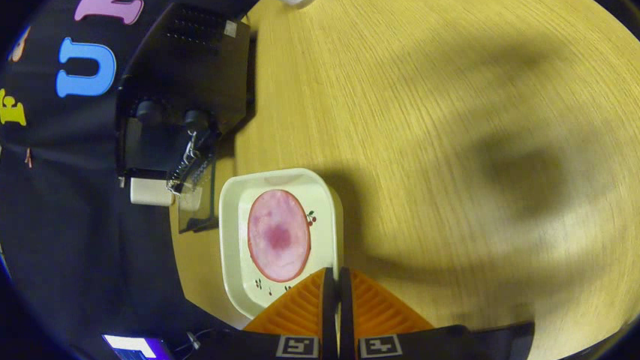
**whats closer to the camera the black toaster oven seen at x=191, y=70 or the spot at x=357, y=230
Reply in plain English.**
Depth-wise, of the black toaster oven seen at x=191, y=70 and the spot at x=357, y=230, the nearer is the spot at x=357, y=230.

**What's the length of the vector from the black toaster oven seen at x=191, y=70 to the white handle seen at x=150, y=192? No need to be exact. Reply in plain English.**
The straight-line distance between the black toaster oven seen at x=191, y=70 and the white handle seen at x=150, y=192 is 24 in.

**The spot at x=403, y=255: less than 5.2 in from camera? True or false?**
false

**What's the range from the camera to the cream square plate seen at x=236, y=247? No need to be exact. Reply in plain English.**
Along the camera's viewing axis, the cream square plate seen at x=236, y=247 is 9 in out.

**Which is the more distant of the wide wooden table seen at x=450, y=119 and the white handle seen at x=150, y=192? Reply in plain English.**
Comparing how far the wide wooden table seen at x=450, y=119 and the white handle seen at x=150, y=192 are from the camera, the farther is the white handle.

**How far is the spot at x=338, y=88 beyond the spot at x=499, y=34 as seen from the camera? No need to be exact. Reply in plain English.**
Seen from the camera, the spot at x=338, y=88 lies further off than the spot at x=499, y=34 by about 5 in.

**From this vantage point, how far off is the spot at x=437, y=58? No need to be exact. Reply in plain English.**
From the lens, the spot at x=437, y=58 is about 6 in away.

**what depth is the spot at x=165, y=29 at
No need to be exact. Reply in plain English.**
The spot at x=165, y=29 is at a depth of 9 in.

